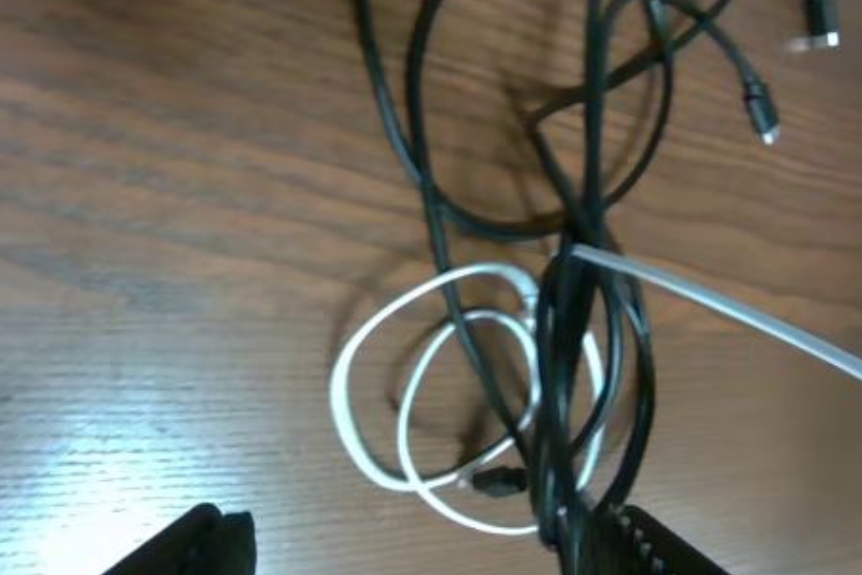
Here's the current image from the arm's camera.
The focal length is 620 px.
Prompt: My hand camera: how far up or down to the black plug located at column 830, row 35 from my aim? A rough figure will do.
Response: 7 cm up

Prompt: What distance along the pointing axis separates the jaws from the small plug located at column 760, row 103? A rough figure will do.
Response: 22 cm

Prompt: For the fingers to point straight at the small plug located at column 760, row 103, how much horizontal and vertical travel is needed? A rough figure will do.
Response: 15 cm to the right, 4 cm up

Prompt: Which way should I jog the tool to line it up with the black plug located at column 830, row 35, left or right?
Response: right

